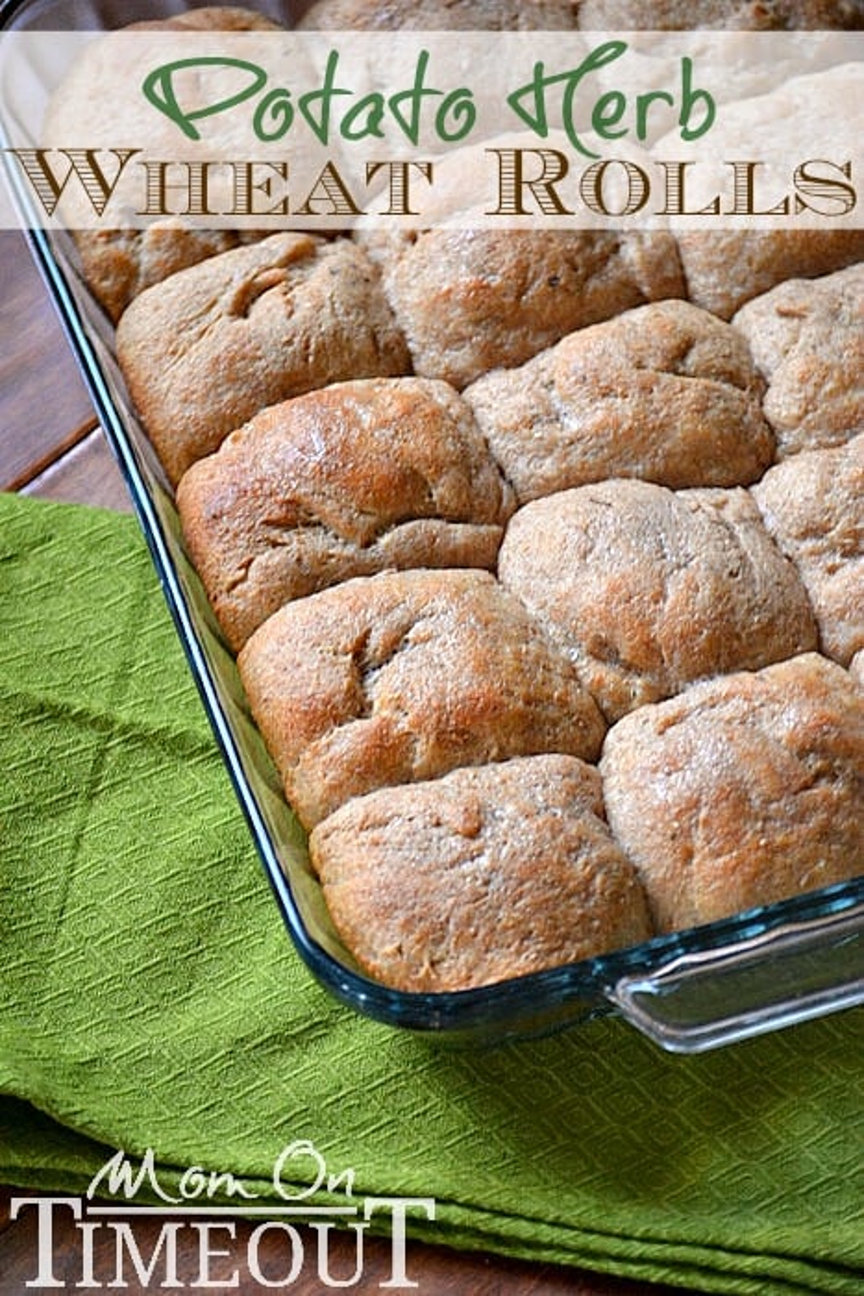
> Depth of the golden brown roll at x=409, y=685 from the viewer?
around 52.3 centimetres
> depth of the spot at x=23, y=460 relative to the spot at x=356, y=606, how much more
around 11.3 centimetres
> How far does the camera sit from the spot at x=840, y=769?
around 51.1 centimetres
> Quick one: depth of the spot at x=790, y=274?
around 60.0 centimetres
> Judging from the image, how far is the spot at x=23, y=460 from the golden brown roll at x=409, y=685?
around 16.2 centimetres
